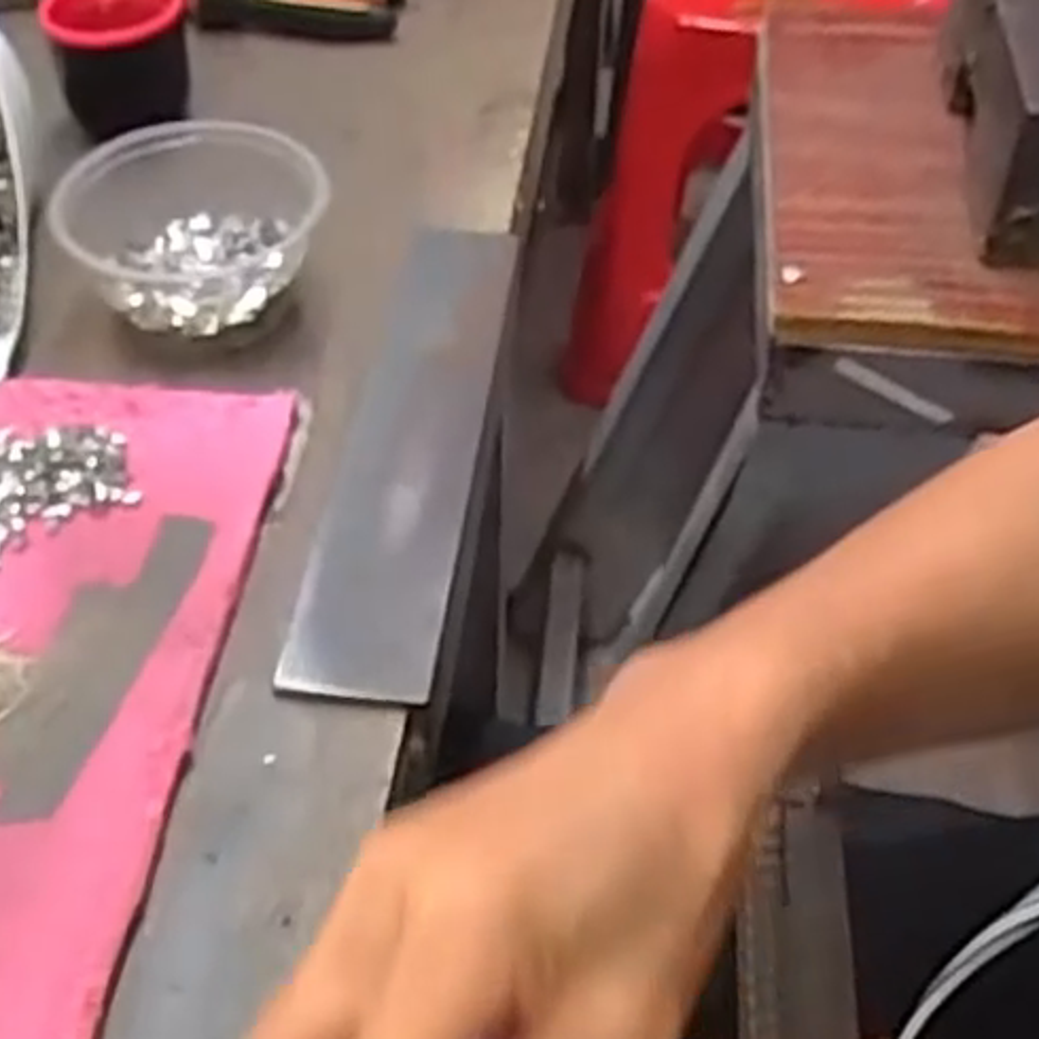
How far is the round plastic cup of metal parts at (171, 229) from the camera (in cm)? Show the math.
Opposite edges: (45, 212), (325, 212)
Actual span ≈ 11.5 cm
Span in the image = 325 - 45 = 280 px
Focal length ≈ 1340 px
Distance from the camera = focal length · actual span / span in the image = 1340 · 11.5 / 280 = 55.0 cm
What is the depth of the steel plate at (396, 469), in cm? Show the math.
Opposite edges: (445, 229), (349, 700)
Actual span ≈ 17.9 cm
Span in the image = √((445 - 349)² + (700 - 229)²) = 481 px
Distance from the camera = focal length · actual span / span in the image = 1340 · 17.9 / 481 = 49.9 cm
